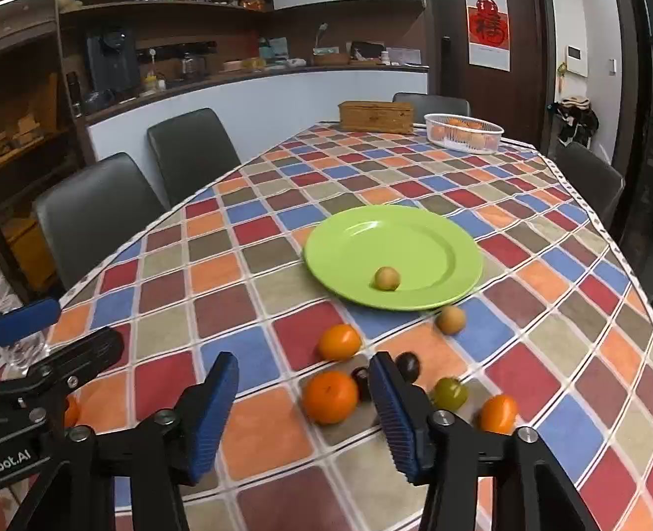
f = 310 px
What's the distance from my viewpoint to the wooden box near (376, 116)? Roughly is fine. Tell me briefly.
The z-distance from the camera to the wooden box near (376, 116) is 91 centimetres.
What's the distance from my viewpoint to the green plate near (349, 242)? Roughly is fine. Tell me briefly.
The z-distance from the camera to the green plate near (349, 242) is 39 centimetres.
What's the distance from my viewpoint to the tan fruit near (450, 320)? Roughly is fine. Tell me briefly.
The z-distance from the camera to the tan fruit near (450, 320) is 26 centimetres.
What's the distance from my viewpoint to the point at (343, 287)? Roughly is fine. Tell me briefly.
The z-distance from the camera to the point at (343, 287) is 31 centimetres.
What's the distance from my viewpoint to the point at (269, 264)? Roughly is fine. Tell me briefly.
The z-distance from the camera to the point at (269, 264) is 37 centimetres.
